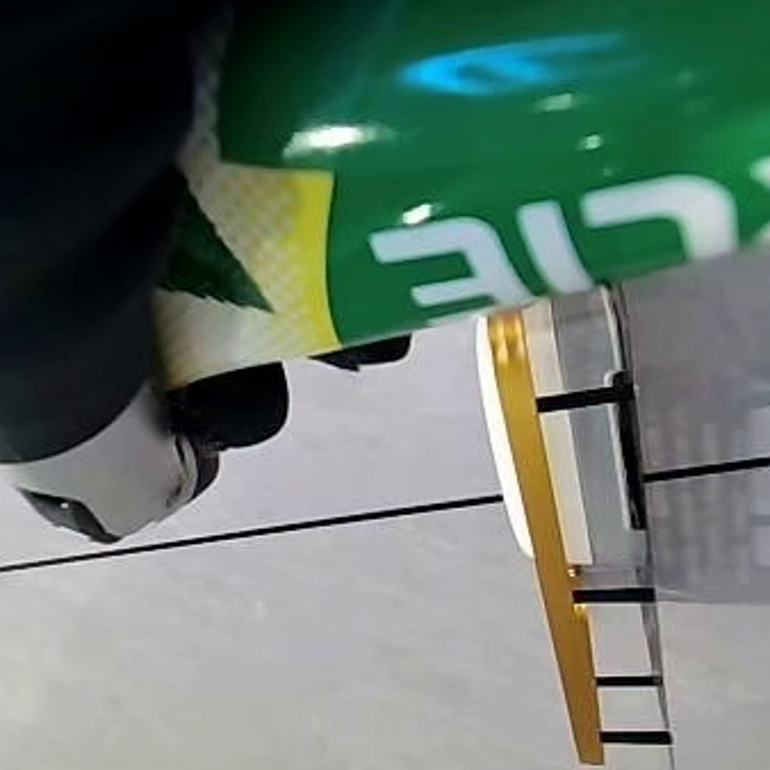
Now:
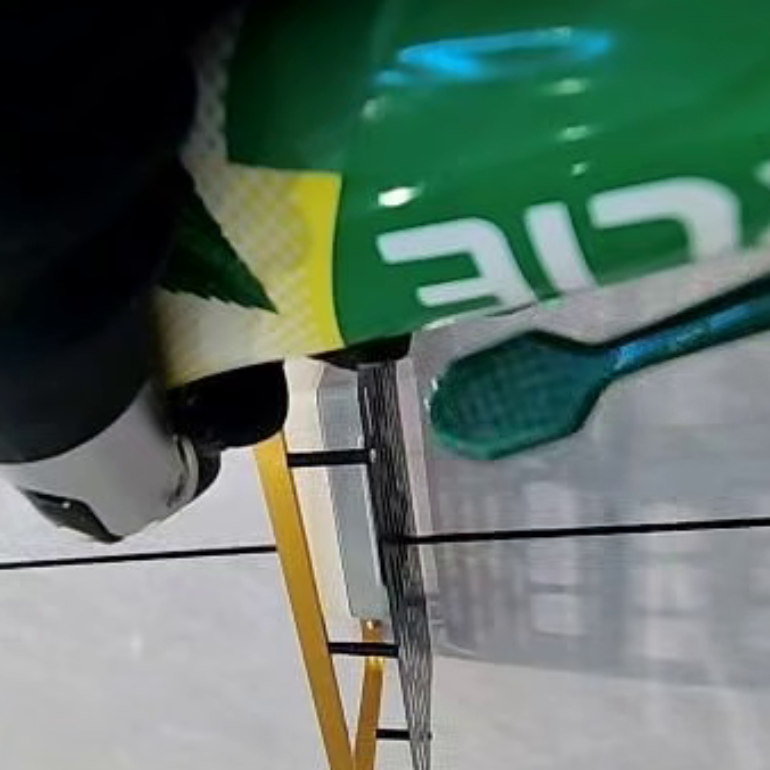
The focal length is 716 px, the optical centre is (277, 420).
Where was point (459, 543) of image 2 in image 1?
[671, 480]
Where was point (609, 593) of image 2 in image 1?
out of view
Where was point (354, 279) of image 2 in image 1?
on the gripper
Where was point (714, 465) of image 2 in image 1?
out of view
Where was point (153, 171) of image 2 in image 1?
on the gripper
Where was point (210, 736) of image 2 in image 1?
[400, 693]
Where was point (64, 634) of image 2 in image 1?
[251, 602]
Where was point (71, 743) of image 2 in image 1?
[260, 706]
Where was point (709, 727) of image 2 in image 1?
out of view
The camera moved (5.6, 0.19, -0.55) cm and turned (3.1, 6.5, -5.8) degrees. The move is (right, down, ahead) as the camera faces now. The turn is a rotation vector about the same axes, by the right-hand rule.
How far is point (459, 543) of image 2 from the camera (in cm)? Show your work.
In image 1: (671, 480)
Lens distortion: small
Without the rotation = (671, 480) rotated by (-3.1, -6.5, 5.8) degrees = (564, 549)
Disparity in x = 564 - 459 = 105 px
Pixels from centre = 564 - 277 = 287 px
Depth = (focal length · move right - pixels from centre · move ahead) / disparity = (716 · 5.6 - 287 · (-0.55)) / 105 = (4009.6 - (-157.85)) / 105 = 4167.45 / 105 = 39.7 cm
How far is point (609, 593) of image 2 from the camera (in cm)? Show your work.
In image 1: out of view, so can't triangulate
Depth ≈ 40.6 cm
